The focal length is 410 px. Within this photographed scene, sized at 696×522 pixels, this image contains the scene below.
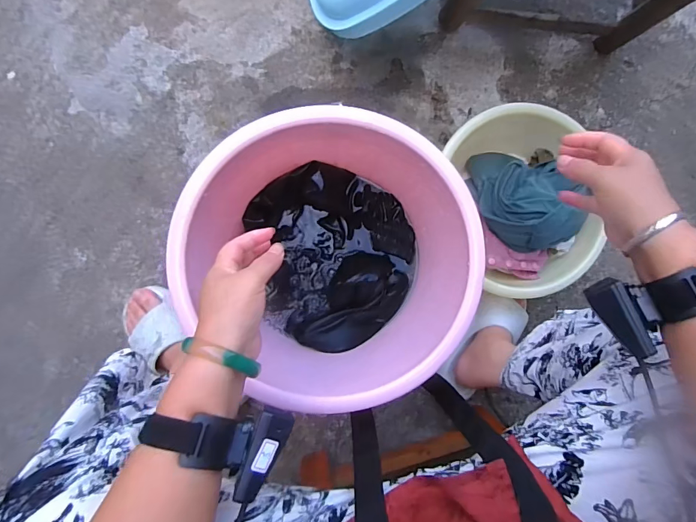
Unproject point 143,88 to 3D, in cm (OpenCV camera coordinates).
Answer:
(-33.4, -28.6, 71.5)

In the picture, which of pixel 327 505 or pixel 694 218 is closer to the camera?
pixel 327 505

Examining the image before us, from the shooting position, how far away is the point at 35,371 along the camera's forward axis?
28.17 inches

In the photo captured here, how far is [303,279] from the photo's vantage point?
61.4cm

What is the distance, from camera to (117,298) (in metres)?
0.722

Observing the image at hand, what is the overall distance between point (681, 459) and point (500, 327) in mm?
337

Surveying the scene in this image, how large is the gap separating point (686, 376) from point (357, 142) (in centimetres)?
39.9

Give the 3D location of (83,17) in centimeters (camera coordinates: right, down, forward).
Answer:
(-42.5, -39.4, 70.7)

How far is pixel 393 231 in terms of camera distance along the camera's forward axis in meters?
0.605

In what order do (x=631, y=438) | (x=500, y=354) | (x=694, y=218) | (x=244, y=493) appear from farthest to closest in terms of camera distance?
(x=694, y=218) → (x=500, y=354) → (x=631, y=438) → (x=244, y=493)

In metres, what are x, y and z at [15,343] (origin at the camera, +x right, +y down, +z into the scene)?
(-0.531, 0.133, 0.716)

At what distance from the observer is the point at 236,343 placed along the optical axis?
32.8 centimetres

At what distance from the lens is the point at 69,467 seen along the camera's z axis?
35.1cm

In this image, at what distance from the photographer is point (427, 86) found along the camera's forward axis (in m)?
0.744

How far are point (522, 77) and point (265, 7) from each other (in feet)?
1.585

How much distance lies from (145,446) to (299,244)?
0.352 m

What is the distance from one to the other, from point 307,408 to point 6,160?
2.117ft

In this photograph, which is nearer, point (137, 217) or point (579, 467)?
point (579, 467)

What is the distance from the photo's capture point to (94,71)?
70.9cm

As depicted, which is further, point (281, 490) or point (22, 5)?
point (22, 5)

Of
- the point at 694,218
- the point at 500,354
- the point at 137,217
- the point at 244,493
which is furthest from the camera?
the point at 694,218

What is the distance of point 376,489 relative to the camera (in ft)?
1.320

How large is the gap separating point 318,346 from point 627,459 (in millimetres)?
380
